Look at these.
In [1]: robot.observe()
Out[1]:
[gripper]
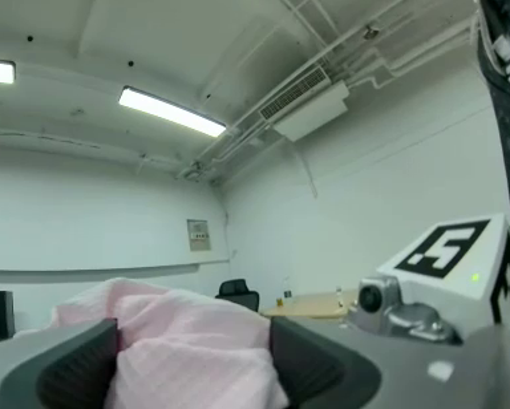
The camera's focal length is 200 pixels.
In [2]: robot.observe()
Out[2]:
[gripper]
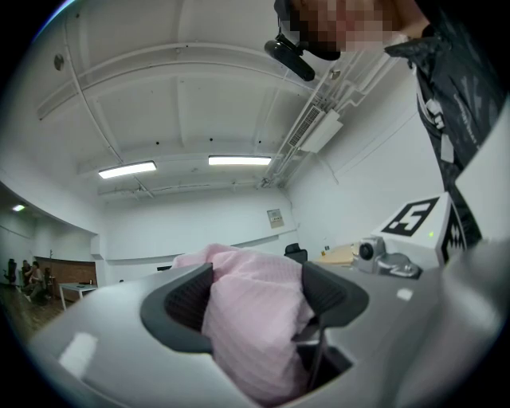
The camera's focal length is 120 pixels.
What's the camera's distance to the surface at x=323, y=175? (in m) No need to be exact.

2.6

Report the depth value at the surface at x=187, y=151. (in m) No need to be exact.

2.0

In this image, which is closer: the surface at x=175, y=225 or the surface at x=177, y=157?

surface at x=177, y=157

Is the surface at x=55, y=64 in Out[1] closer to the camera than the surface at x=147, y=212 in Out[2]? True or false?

true

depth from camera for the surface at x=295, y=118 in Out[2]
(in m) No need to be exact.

2.1

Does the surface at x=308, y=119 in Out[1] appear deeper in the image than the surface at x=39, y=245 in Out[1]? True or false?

true

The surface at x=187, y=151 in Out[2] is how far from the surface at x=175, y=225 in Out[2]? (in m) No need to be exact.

1.8

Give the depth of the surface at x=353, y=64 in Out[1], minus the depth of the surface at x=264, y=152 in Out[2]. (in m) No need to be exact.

-0.7

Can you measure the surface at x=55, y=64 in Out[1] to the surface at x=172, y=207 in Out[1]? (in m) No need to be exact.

2.5

